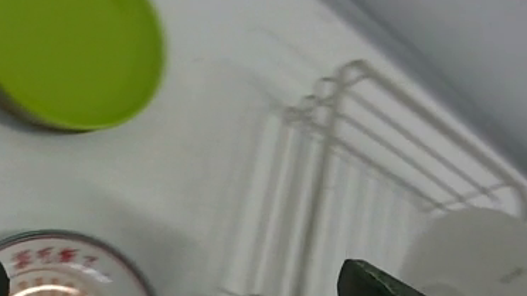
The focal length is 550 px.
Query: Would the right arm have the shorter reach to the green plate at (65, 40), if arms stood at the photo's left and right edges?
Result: no
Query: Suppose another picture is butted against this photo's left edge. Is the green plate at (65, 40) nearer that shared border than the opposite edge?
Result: yes
